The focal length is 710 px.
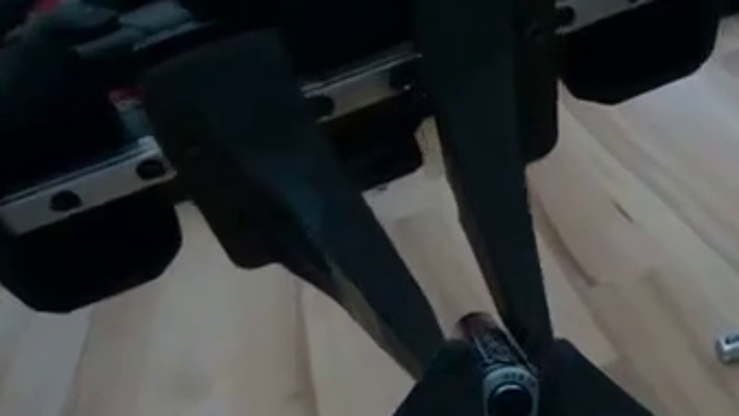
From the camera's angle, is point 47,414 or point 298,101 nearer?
point 298,101

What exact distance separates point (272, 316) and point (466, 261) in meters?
0.112

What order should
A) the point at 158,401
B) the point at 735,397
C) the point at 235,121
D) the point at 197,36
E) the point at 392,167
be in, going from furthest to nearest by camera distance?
the point at 158,401
the point at 735,397
the point at 392,167
the point at 197,36
the point at 235,121

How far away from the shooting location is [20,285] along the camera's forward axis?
0.174 meters

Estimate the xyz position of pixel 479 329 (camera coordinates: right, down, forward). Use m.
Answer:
(0.018, 0.019, 0.112)

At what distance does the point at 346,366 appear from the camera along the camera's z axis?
0.346m

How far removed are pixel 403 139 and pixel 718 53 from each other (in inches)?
16.70

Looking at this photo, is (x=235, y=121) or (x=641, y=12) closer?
(x=235, y=121)

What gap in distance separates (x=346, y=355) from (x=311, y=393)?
0.087 feet

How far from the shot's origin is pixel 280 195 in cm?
13.2

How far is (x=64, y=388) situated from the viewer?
40.2 centimetres

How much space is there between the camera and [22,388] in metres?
0.413

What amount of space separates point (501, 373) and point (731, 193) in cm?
32.7

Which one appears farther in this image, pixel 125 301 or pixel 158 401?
pixel 125 301

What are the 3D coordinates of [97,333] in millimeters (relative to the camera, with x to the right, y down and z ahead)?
(-163, 76, 439)

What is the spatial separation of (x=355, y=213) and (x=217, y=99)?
36mm

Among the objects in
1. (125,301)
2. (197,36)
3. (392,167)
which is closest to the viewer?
(197,36)

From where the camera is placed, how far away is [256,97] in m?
0.140

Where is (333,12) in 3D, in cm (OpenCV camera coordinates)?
(-0.8, -4.3, 16.0)

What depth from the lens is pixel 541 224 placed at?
0.395 metres

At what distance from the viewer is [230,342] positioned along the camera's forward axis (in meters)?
0.391

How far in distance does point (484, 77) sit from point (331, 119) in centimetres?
4.1

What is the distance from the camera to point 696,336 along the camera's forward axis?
11.51 inches
